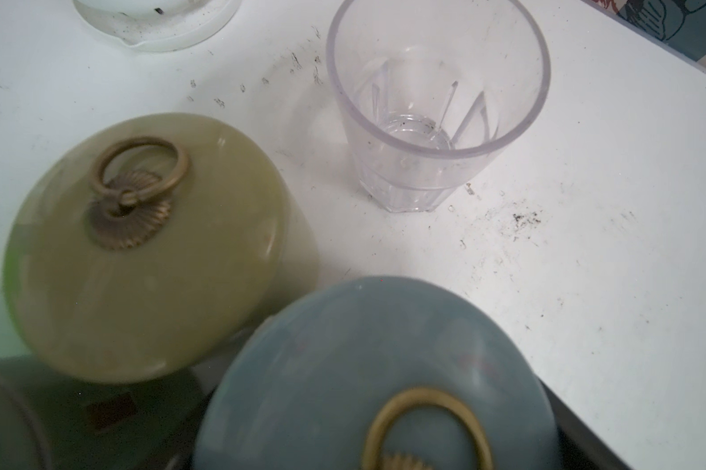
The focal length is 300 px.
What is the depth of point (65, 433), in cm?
8.3
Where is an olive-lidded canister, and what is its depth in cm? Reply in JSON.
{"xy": [144, 249], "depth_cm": 8.0}
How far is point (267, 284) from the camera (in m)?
0.090
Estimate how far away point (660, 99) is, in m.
0.221
